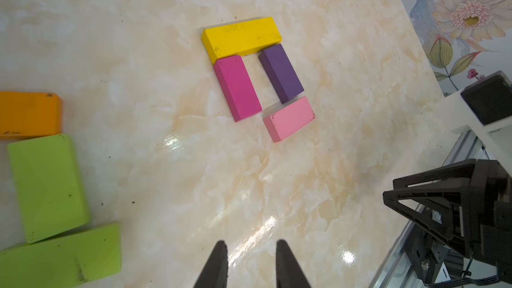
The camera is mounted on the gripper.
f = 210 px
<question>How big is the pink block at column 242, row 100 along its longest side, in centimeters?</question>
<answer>around 6.0 centimeters</answer>
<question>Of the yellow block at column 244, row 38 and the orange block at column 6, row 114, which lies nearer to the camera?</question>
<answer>the orange block</answer>
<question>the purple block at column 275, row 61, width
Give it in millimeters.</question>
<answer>around 31 millimeters</answer>
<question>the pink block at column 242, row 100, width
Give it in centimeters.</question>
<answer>around 3.1 centimeters</answer>
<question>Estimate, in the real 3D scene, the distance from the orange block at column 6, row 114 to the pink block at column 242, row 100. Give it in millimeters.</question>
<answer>around 165 millimeters</answer>
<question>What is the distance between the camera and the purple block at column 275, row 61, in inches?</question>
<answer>around 9.3 inches</answer>
